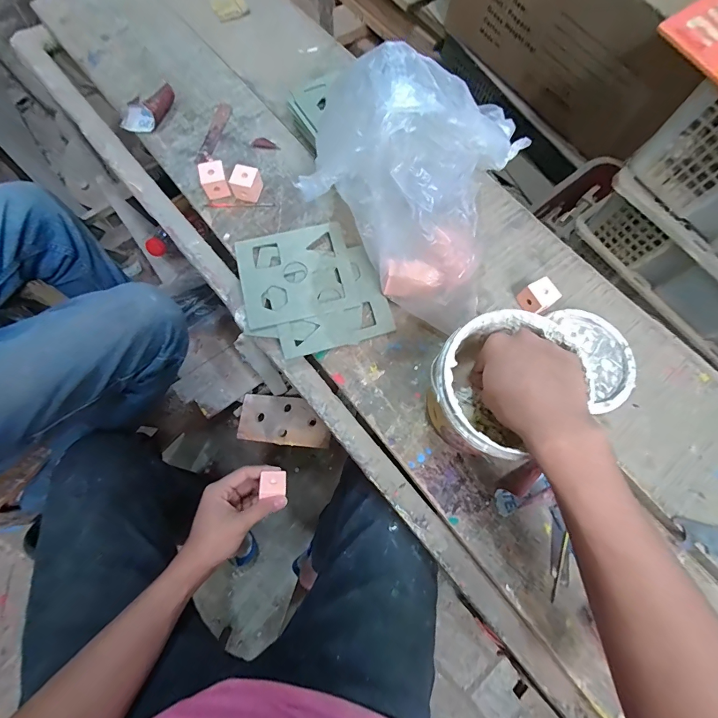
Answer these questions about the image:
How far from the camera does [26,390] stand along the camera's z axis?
414 mm

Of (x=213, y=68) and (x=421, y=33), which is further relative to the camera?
(x=421, y=33)

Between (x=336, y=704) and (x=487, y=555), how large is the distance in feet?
0.686

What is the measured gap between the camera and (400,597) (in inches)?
16.06

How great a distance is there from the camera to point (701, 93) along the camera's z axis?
46.0 centimetres

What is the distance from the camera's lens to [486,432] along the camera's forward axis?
368 millimetres

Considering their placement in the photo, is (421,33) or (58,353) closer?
(58,353)

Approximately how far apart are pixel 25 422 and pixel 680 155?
90.7 cm

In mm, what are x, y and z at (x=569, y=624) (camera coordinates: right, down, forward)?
(205, 259, 364)

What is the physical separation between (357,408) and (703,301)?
61.0 centimetres

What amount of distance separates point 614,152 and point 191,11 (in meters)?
0.980

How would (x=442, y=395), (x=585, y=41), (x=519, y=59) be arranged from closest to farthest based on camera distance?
(x=442, y=395) < (x=585, y=41) < (x=519, y=59)

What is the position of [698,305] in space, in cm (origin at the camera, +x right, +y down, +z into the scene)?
(56.3, -8.8, 62.1)

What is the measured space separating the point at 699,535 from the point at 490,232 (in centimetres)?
40.9

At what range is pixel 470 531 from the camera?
0.389 meters

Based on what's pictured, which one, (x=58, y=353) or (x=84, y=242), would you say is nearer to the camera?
(x=58, y=353)

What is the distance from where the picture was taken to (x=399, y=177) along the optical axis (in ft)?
1.035

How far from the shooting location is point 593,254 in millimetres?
701

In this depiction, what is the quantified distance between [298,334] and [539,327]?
0.845 feet

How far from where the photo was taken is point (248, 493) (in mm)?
496

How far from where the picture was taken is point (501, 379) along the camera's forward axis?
30.0 cm

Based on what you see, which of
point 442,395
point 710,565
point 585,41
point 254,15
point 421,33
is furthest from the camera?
point 421,33

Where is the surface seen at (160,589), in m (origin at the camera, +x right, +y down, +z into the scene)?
(-0.205, 0.238, 0.387)
